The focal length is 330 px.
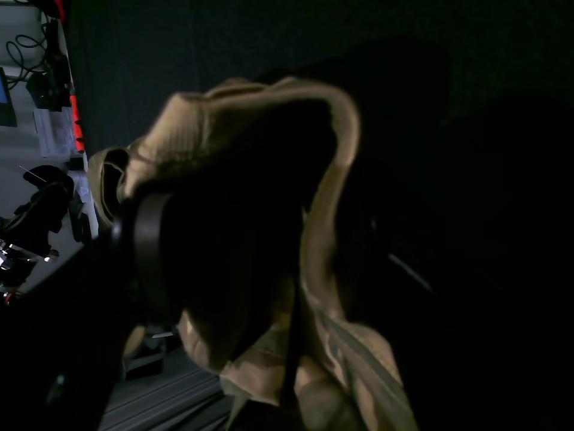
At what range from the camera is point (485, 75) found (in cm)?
10.1

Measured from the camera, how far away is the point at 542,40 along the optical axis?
91 mm

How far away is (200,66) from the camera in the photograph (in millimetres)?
227

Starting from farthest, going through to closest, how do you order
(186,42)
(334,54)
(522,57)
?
1. (186,42)
2. (334,54)
3. (522,57)

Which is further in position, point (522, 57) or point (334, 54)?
point (334, 54)

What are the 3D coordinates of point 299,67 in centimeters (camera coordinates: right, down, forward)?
(0.5, -7.0, 15.7)

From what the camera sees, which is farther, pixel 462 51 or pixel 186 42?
pixel 186 42

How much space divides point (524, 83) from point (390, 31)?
0.163 feet

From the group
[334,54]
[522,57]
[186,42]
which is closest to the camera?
[522,57]

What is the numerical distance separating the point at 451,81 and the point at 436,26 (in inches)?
0.77

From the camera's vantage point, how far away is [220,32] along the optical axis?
20.6 centimetres

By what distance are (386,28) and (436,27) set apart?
19mm

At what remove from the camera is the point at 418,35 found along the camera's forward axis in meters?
0.116

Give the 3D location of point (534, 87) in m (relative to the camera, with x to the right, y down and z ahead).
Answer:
(0.065, -0.034, 0.093)

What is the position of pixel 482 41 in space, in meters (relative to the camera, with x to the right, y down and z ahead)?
(0.057, -0.051, 0.102)

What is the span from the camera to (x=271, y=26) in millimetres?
171

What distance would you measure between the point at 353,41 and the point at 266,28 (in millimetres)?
62

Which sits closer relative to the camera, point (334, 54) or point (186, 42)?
point (334, 54)

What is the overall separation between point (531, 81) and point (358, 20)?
0.068m

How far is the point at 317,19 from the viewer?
0.148 metres

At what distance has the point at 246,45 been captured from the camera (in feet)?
0.614

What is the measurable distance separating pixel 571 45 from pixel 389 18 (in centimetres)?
5.7

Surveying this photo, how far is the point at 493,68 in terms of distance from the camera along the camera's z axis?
0.100 meters
